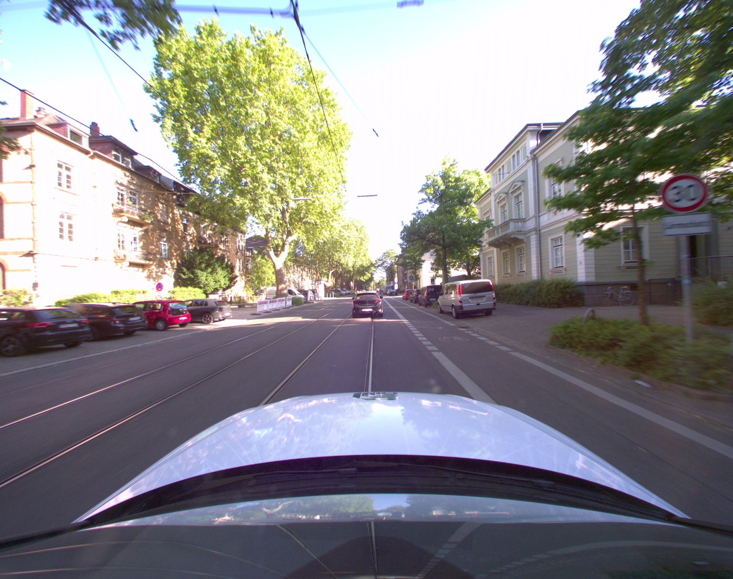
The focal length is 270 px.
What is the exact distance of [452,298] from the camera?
14.2m

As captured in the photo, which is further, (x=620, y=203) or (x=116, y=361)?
(x=116, y=361)

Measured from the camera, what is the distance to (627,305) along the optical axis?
44.8 ft

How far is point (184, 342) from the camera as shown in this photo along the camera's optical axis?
949 cm

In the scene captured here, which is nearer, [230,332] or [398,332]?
[398,332]

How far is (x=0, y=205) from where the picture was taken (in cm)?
1859

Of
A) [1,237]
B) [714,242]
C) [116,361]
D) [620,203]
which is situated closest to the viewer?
[620,203]

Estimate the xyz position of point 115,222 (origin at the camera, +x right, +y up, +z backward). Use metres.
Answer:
(-21.85, 5.54, -23.43)

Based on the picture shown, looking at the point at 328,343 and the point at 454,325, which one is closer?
the point at 328,343

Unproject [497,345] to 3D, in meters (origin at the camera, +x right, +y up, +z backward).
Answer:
(3.40, -1.52, -7.39)

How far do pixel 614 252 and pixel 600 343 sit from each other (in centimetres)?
1178

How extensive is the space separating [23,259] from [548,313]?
32.3m

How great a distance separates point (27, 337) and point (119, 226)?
839 inches

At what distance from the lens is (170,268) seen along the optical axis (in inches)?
1194

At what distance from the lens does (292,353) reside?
6.75m

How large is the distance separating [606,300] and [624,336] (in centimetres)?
1111

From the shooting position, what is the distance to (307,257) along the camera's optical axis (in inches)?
2738

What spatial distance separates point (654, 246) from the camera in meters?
14.0

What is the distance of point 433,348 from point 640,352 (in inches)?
150

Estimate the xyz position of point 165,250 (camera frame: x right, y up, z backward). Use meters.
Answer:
(-22.48, 4.00, -29.92)

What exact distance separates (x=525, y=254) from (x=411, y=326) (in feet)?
42.5

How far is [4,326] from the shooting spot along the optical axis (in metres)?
7.97

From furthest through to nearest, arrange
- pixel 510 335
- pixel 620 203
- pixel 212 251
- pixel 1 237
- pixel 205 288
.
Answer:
pixel 212 251
pixel 205 288
pixel 1 237
pixel 510 335
pixel 620 203
